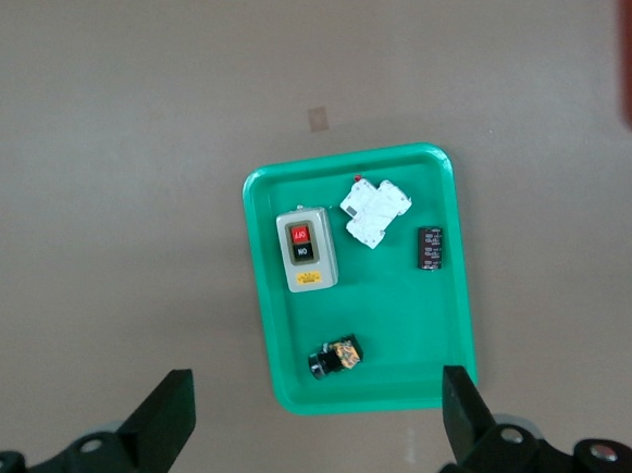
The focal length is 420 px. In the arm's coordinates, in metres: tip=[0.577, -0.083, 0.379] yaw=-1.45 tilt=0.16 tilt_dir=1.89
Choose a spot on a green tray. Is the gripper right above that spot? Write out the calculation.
Green tray: pixel (405, 312)
Where the gripper would land: (383, 233)
Offset right in the image ≈ 0.025 m
Offset up in the image ≈ -0.111 m
Image right, in the arm's axes = (cos(yaw), sin(yaw)) = (cos(-1.45), sin(-1.45)) = (0.121, -0.993)
Image up, in the arm's axes = (-sin(yaw), cos(yaw)) = (0.993, 0.121)
Move = offset right × image right + offset up × image up = 0.025 × (0.121, -0.993) + (-0.111) × (0.993, 0.121) = (-0.107, -0.038) m
Goal = tip + move = (0.577, -0.083) + (-0.107, -0.038) = (0.470, -0.121) m
Distance to move = √((-0.107)² + (-0.038)²) = 0.114 m
Lined up (within 0.02 m)? 0.114 ≥ 0.02, so no
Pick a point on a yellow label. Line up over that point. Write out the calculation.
Yellow label: pixel (306, 277)
Where the gripper would land: (383, 233)
Offset right in the image ≈ -0.093 m
Offset up in the image ≈ -0.052 m
Image right, in the arm's axes = (cos(yaw), sin(yaw)) = (cos(-1.45), sin(-1.45)) = (0.121, -0.993)
Image up, in the arm's axes = (-sin(yaw), cos(yaw)) = (0.993, 0.121)
Move = offset right × image right + offset up × image up = -0.093 × (0.121, -0.993) + (-0.052) × (0.993, 0.121) = (-0.063, 0.086) m
Goal = tip + move = (0.577, -0.083) + (-0.063, 0.086) = (0.514, 0.003) m
Distance to move = √((-0.063)² + 0.086²) = 0.107 m
Lined up already (within 0.02 m)? 0.107 ≥ 0.02, so no
